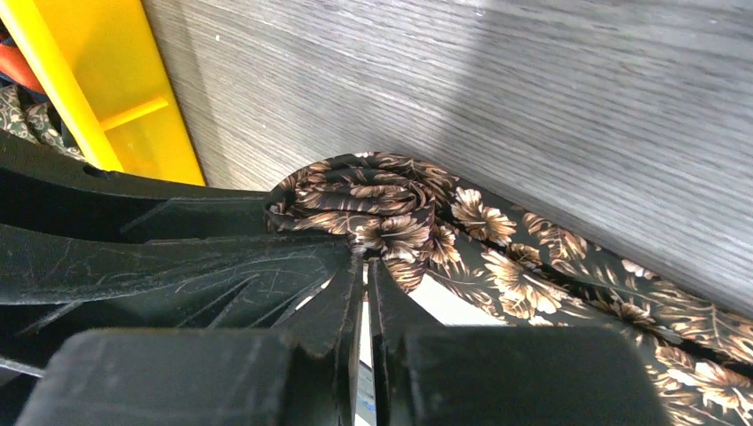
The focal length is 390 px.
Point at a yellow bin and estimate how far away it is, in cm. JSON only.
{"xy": [84, 40], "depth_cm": 18.2}
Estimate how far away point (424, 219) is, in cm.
13.5
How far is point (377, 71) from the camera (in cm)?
13.4
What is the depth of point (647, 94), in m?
0.09
